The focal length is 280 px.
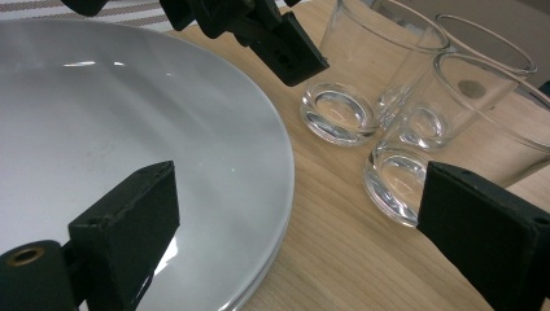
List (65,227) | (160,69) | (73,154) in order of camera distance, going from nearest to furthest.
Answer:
(65,227)
(73,154)
(160,69)

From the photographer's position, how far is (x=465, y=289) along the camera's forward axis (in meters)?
0.161

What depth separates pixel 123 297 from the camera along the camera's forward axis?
6.2 centimetres

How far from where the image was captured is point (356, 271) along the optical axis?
0.492 feet

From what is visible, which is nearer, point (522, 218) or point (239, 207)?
point (522, 218)

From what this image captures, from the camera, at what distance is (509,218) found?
6.4cm

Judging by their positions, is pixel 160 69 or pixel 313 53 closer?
pixel 313 53

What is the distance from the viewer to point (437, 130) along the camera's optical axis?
138 millimetres

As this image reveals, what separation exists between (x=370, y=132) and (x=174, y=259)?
0.156m

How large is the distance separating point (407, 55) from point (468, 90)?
0.054 m

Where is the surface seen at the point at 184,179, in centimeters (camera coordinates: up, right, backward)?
(-1.3, -4.8, -15.2)

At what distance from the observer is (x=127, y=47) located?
7.53 inches

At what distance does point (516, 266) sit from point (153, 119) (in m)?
0.175

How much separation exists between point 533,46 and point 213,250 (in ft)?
4.828

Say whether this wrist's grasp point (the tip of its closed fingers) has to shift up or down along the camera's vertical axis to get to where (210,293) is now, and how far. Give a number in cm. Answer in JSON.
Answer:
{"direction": "down", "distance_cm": 4.8}

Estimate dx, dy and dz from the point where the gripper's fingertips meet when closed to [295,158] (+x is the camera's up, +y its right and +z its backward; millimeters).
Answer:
(4, 5, -79)

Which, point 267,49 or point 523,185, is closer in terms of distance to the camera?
point 267,49

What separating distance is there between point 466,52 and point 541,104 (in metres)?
0.049

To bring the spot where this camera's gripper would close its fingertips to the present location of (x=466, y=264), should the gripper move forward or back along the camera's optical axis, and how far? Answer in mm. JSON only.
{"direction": "back", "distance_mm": 35}

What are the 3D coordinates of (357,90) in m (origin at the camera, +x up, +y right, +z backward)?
(0.041, 0.053, -0.178)

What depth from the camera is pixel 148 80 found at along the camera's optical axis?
7.42 inches

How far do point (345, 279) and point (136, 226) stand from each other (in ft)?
0.379

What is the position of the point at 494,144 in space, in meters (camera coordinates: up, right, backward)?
(0.005, 0.097, -0.123)

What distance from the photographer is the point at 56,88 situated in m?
0.165

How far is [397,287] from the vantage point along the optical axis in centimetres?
15.1

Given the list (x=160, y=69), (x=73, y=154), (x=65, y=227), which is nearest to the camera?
(x=65, y=227)

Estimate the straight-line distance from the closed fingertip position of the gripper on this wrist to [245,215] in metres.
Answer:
0.043
